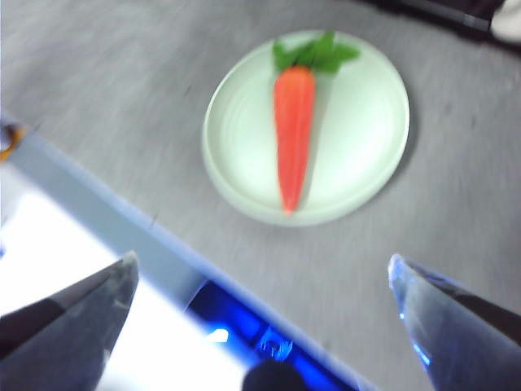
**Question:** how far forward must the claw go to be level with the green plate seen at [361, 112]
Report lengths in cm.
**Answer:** Roughly 25.9 cm.

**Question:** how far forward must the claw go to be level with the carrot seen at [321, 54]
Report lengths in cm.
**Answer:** Roughly 29.5 cm.

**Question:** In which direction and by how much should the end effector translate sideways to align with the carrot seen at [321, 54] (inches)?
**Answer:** From here, 2.3 in right.

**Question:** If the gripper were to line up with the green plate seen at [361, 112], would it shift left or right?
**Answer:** Confirmed: right.

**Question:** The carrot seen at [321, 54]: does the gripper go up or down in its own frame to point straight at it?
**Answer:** Move the gripper up.

